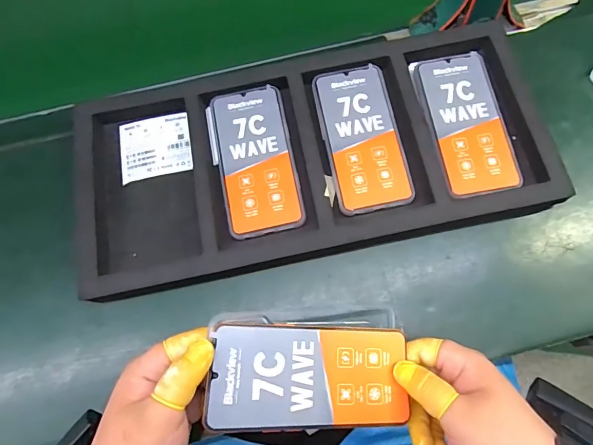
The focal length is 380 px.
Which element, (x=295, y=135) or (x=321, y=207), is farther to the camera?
(x=295, y=135)

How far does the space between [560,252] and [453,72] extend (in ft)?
0.735

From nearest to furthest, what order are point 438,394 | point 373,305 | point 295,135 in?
1. point 438,394
2. point 373,305
3. point 295,135

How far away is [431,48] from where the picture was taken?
1.382 feet

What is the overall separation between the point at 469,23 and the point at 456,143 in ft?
0.502

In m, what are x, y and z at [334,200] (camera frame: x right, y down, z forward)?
(0.041, -0.023, 0.396)

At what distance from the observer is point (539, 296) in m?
0.356

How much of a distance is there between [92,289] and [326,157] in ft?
0.860

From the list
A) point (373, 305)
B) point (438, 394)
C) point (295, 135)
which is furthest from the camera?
point (295, 135)

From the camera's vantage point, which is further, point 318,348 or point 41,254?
point 41,254

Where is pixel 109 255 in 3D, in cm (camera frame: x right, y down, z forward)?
(-18.7, 3.3, 40.2)

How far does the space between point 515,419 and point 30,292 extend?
457 mm

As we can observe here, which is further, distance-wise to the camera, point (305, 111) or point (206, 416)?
point (305, 111)

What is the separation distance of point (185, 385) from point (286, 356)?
0.249 ft

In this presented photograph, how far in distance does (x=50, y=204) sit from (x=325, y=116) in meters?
0.307

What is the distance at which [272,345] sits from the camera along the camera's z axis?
0.303 meters

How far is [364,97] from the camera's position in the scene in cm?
41.4

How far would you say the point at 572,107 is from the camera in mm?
409

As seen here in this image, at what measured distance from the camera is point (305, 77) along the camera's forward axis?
16.89 inches

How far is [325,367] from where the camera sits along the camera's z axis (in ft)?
0.996

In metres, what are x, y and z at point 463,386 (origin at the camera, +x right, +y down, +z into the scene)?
(0.129, 0.126, 0.285)

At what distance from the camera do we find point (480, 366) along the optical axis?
0.939ft

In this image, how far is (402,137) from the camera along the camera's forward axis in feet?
1.304
